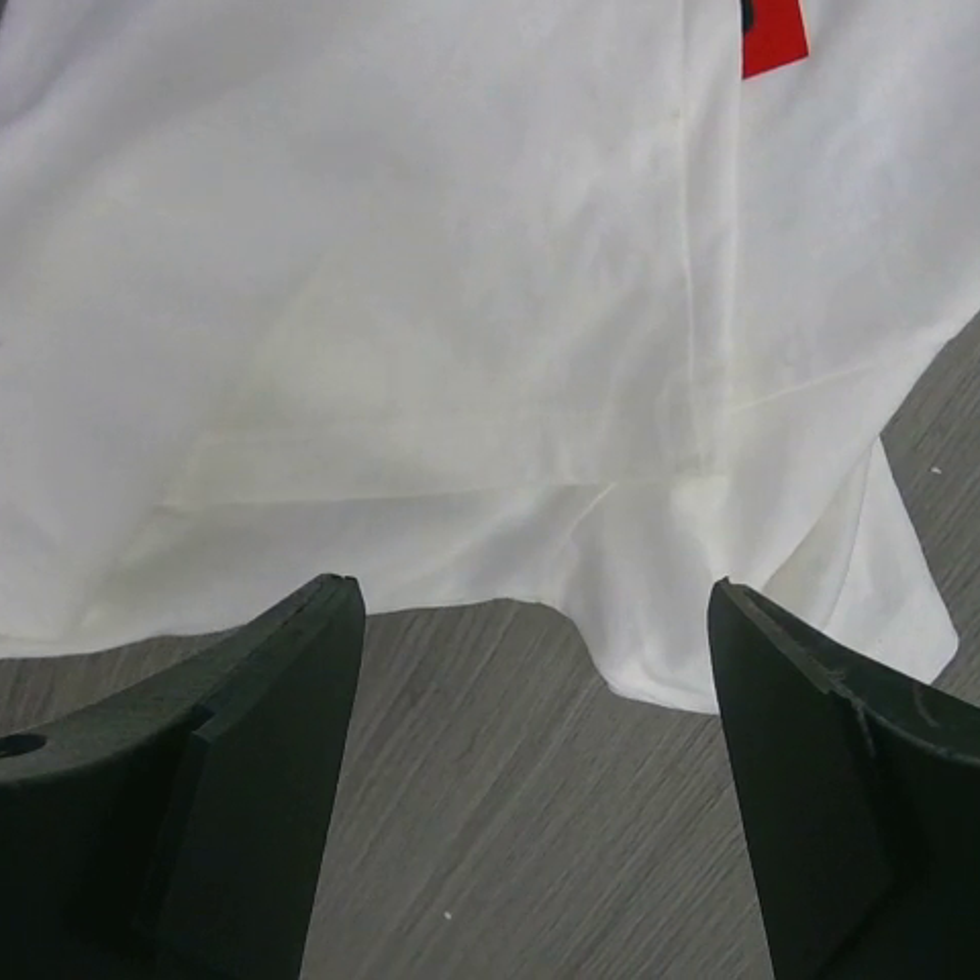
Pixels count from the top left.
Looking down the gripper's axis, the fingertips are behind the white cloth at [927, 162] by 121 millimeters.
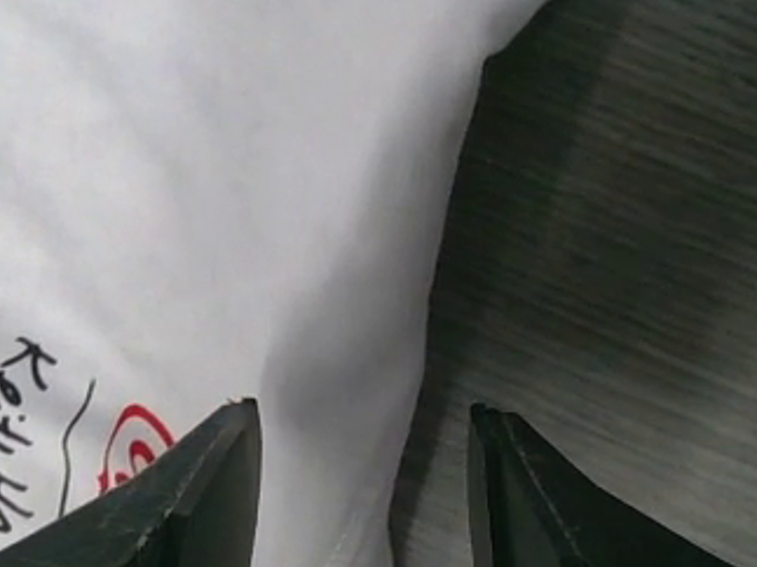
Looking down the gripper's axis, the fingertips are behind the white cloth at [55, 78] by 66 millimeters.
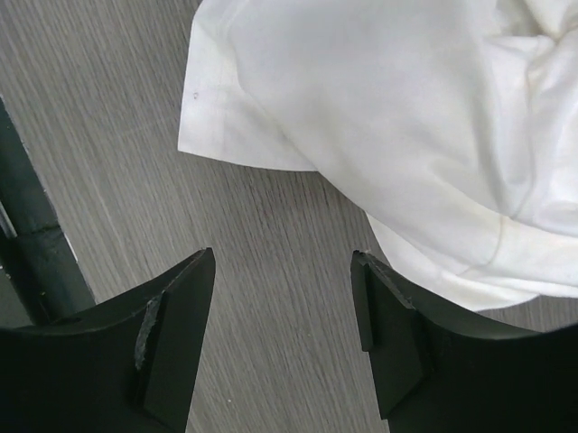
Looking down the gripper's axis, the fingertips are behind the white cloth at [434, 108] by 60 millimeters.
